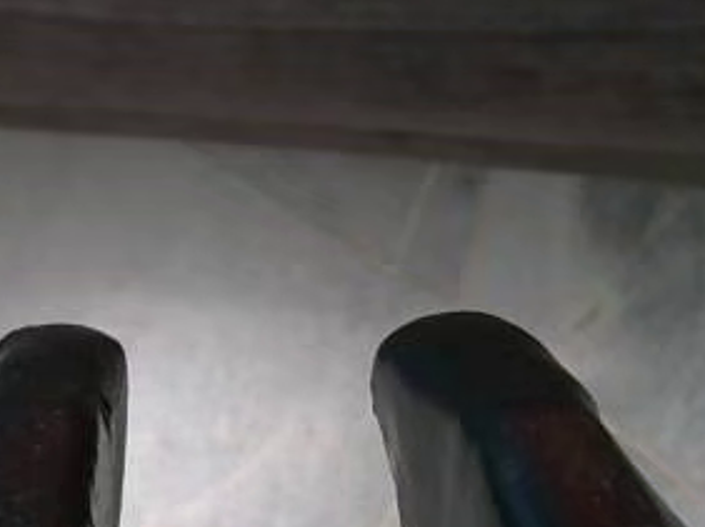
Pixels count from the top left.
how far away is the spot at pixel (336, 408) from the camera in this shot
Reply in plain English. The estimated depth of the spot at pixel (336, 408) from the camera is 675 mm.
What depth would a depth sensor at the camera report for the spot at pixel (561, 323)? Reply in plain English. The distance from the camera to the spot at pixel (561, 323) comes out to 680 mm.
distance from camera to the spot at pixel (486, 251)? Reply in plain English. The depth of the spot at pixel (486, 251) is 690 mm.
Quick one: depth of the spot at pixel (208, 413)? Reply in plain English. From the viewpoint of this photo, the spot at pixel (208, 413) is 679 mm away.
